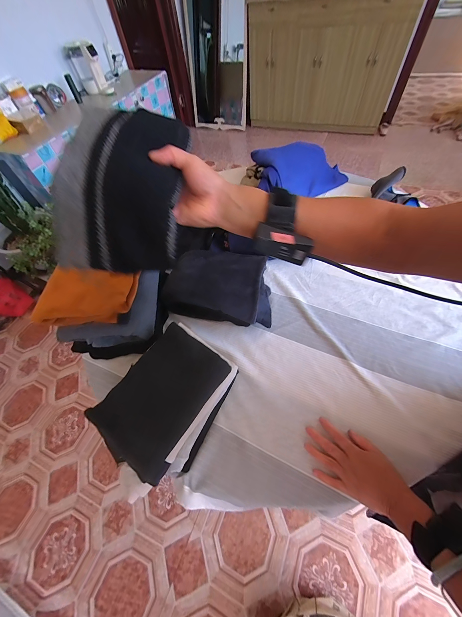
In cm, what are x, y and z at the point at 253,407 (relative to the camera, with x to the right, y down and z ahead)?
(4.5, 20.1, 47.4)

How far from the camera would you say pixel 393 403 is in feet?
1.473

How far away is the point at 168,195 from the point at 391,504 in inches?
21.10

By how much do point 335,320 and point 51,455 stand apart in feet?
4.683

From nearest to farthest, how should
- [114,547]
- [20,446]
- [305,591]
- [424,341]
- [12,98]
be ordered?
[424,341] → [305,591] → [114,547] → [20,446] → [12,98]

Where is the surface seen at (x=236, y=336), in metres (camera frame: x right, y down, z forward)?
(0.013, 0.066, 0.558)

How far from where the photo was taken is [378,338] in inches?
20.68

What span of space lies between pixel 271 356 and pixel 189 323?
21.4 cm

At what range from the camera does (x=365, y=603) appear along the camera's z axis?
2.615ft

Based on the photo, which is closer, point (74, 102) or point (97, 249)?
point (97, 249)

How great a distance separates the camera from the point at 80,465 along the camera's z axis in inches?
43.95

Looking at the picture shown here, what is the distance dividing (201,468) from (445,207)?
0.509 metres

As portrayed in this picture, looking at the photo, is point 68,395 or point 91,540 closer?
point 91,540

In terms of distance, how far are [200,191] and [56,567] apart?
1438 mm

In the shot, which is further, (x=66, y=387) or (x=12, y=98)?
(x=12, y=98)

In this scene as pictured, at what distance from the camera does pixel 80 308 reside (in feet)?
1.291

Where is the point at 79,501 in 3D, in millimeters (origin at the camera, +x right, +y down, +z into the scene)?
(-667, 849, 1028)

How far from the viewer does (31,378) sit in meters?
1.344

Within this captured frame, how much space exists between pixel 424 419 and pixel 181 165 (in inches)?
22.82

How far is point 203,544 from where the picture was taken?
2.989 ft

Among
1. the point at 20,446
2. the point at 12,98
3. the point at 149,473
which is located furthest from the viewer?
the point at 12,98

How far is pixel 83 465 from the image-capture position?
1116 mm

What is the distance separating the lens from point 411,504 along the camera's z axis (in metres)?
0.344
